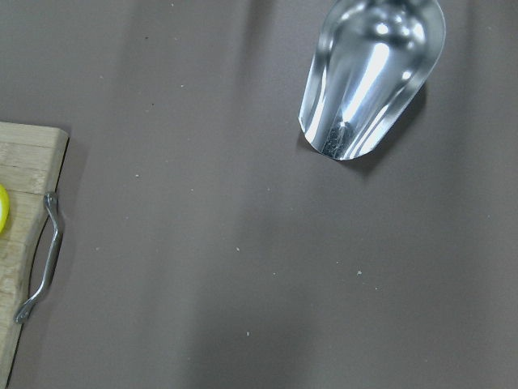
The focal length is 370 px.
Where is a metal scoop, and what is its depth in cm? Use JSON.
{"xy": [380, 46], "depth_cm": 31.9}
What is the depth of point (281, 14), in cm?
36.4
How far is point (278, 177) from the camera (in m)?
0.333
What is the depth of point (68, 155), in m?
0.365
